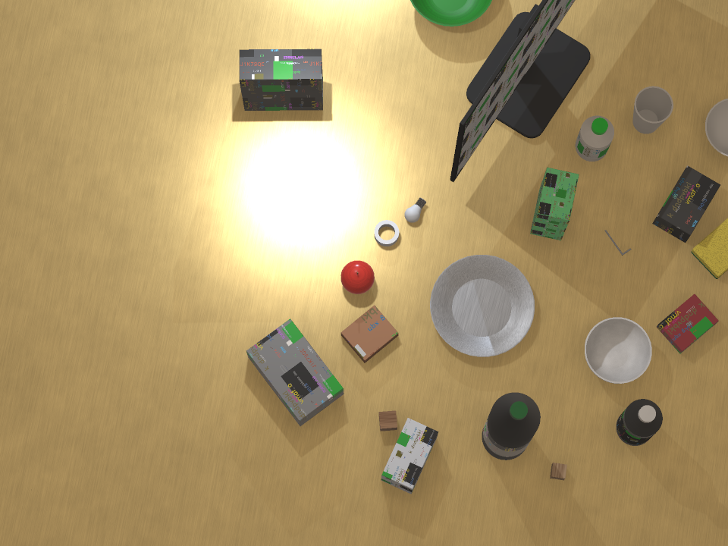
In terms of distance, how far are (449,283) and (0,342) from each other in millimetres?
854

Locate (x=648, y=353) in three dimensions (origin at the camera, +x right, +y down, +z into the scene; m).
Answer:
(0.530, 0.150, 3.566)

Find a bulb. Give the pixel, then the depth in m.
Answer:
[415, 211], 3.642 m

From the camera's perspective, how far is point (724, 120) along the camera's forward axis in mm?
3711

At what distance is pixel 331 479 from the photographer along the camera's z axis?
11.654 feet

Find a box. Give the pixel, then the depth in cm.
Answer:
(687, 324), 359.3 cm

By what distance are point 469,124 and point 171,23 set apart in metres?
0.747

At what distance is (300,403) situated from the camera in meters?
3.518

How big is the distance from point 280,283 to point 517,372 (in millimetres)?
479

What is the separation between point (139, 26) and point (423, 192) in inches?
25.52

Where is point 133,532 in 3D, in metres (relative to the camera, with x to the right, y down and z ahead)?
(-0.425, 0.478, 3.528)

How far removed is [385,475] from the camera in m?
3.476

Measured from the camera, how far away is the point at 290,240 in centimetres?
365.7

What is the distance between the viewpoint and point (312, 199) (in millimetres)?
3676

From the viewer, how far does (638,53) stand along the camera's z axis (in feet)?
12.291

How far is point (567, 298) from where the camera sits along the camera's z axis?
11.919 ft
